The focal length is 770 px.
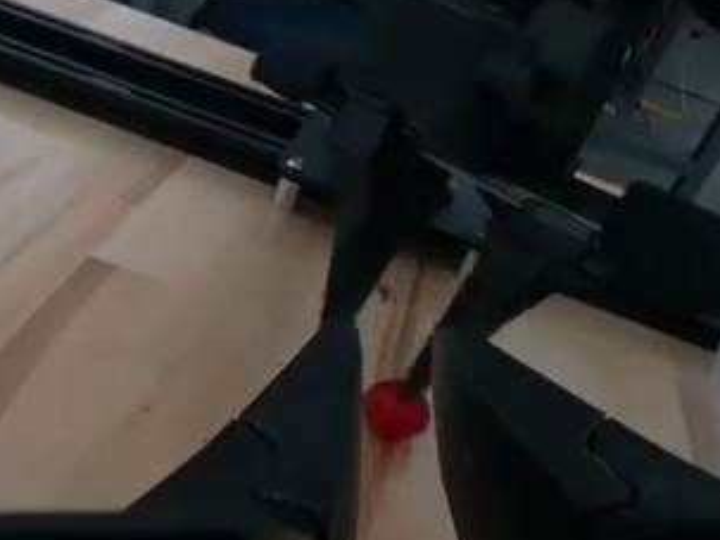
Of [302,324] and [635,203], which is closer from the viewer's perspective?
[635,203]

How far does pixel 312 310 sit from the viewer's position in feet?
1.164

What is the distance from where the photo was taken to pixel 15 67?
433mm

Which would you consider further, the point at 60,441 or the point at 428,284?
the point at 428,284

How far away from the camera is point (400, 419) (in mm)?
299

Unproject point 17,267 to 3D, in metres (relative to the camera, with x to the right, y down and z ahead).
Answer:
(-0.143, -0.001, 0.315)

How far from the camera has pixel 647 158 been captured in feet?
7.587

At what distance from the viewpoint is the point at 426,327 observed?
14.65 inches

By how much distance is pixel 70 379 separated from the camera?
0.276m

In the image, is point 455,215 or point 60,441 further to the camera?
point 455,215

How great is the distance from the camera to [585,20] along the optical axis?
0.719 feet

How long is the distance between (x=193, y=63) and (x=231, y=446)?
20.11 inches

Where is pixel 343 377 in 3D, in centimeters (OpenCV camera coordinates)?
(-0.2, 1.2, 8.6)

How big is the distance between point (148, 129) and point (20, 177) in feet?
0.288

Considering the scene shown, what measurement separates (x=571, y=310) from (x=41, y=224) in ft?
0.901

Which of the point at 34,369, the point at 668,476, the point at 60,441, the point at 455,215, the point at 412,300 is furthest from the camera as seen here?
the point at 455,215

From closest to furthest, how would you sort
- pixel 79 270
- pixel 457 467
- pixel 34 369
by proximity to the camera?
pixel 457 467 < pixel 34 369 < pixel 79 270

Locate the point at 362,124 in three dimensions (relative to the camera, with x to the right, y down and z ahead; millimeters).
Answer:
(1, -52, 272)

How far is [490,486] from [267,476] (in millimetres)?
27

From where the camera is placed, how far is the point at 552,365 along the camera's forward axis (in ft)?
1.243

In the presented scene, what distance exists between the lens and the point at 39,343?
0.285 m

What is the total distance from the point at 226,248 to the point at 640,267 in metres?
0.210

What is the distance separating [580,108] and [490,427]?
169 millimetres
